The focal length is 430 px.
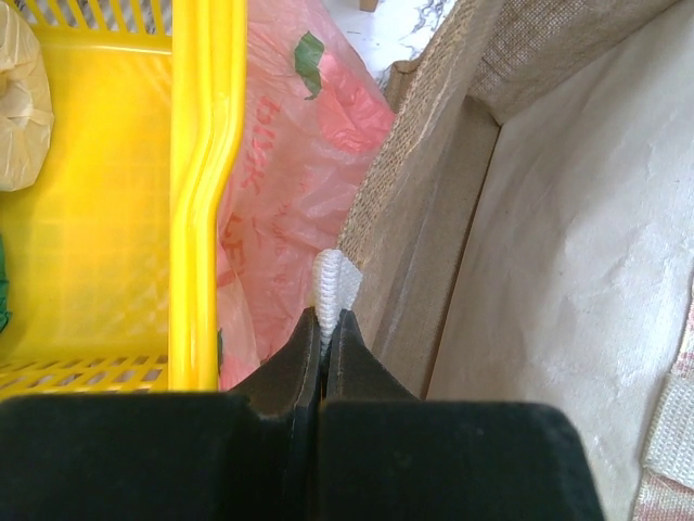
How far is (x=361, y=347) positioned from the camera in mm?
108

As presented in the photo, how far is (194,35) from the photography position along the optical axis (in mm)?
128

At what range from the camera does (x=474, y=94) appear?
0.369 metres

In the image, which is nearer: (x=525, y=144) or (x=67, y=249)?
(x=67, y=249)

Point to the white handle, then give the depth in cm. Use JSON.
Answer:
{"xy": [334, 277], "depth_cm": 13.2}

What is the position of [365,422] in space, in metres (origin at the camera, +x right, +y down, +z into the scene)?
(0.001, 0.012, 0.033)

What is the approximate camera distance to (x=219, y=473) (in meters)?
0.035

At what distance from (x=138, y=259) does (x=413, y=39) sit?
32.8 cm

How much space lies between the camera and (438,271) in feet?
1.256

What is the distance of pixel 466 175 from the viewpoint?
38.4 cm

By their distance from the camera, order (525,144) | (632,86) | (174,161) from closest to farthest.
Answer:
(174,161) → (632,86) → (525,144)

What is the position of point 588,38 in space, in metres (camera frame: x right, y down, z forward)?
(0.164, -0.156, 0.288)

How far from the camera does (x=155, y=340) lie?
334 millimetres

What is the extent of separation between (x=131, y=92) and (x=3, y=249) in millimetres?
156

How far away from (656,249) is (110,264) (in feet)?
1.219

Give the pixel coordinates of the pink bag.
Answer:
(293, 141)

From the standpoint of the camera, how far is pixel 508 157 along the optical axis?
38.5 cm

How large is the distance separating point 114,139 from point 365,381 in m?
0.347

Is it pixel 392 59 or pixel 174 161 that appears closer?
pixel 174 161
